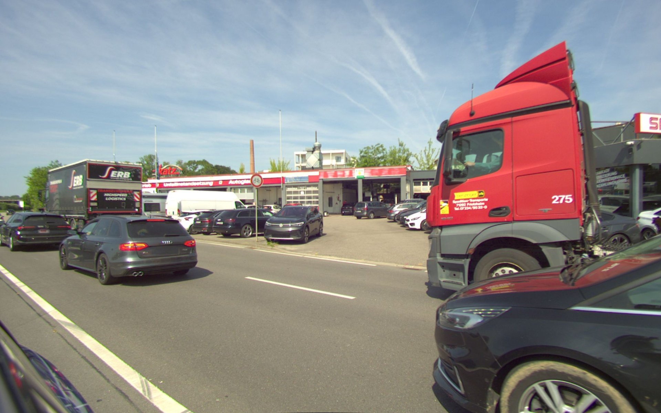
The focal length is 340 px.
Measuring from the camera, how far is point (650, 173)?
164 inches

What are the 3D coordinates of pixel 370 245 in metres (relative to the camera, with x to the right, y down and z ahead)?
(1.86, 1.59, 13.99)

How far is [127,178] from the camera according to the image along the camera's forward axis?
17.2 m

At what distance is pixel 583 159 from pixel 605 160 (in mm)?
240

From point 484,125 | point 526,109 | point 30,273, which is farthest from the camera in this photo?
point 30,273

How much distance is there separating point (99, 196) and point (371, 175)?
2576 centimetres

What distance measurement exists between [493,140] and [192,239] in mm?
5607

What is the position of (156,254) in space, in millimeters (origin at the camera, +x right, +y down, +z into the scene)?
(-3049, 855, 6198)

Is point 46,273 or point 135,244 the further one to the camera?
point 46,273

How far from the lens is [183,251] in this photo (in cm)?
652

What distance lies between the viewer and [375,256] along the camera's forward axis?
11252 mm

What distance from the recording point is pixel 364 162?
2197 inches

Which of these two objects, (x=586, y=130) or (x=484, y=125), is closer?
(x=586, y=130)

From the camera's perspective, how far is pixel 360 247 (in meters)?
13.3

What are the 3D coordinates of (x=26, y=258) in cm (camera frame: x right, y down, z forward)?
(-958, 167, 1102)

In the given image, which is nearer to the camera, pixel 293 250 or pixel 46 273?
pixel 46 273

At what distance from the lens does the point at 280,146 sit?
3977cm

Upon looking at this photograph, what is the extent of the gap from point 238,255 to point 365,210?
852 inches

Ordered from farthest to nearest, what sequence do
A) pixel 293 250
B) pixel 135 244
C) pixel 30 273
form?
pixel 293 250 > pixel 30 273 > pixel 135 244

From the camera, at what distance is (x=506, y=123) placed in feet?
16.6

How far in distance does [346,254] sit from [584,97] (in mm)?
8389

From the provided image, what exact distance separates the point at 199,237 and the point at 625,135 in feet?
22.7

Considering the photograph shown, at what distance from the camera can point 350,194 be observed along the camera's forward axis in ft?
156
